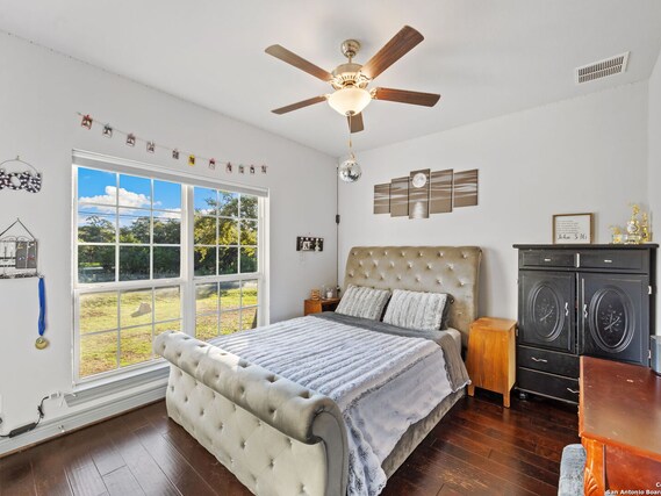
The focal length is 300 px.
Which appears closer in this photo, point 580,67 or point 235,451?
point 235,451

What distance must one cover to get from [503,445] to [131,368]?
3037 mm

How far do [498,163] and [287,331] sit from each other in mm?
2756

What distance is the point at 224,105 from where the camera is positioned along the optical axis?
298 centimetres

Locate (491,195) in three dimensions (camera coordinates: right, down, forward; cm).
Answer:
(172, -56, 321)

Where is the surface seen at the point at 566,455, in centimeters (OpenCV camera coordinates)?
(128, 113, 164)

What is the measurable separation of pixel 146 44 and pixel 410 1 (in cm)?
178

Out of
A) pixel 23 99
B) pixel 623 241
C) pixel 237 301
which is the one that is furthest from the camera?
pixel 237 301

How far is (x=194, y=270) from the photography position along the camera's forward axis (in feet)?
10.0

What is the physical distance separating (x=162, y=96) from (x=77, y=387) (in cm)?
251

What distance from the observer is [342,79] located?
1.93 metres

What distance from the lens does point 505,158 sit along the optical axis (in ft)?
10.3

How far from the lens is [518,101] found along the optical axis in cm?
284

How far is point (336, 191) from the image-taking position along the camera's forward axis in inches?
180

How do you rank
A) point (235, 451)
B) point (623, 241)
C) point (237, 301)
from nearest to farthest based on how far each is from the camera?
point (235, 451) → point (623, 241) → point (237, 301)

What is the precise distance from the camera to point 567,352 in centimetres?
253

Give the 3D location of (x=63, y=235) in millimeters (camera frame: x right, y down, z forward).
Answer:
(-1992, -96, 2279)

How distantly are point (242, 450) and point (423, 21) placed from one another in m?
2.75

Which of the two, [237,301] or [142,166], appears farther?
[237,301]

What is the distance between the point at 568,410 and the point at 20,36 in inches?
198

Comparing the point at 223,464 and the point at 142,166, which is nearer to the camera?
the point at 223,464

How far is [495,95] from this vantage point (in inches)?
107

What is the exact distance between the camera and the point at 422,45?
204cm
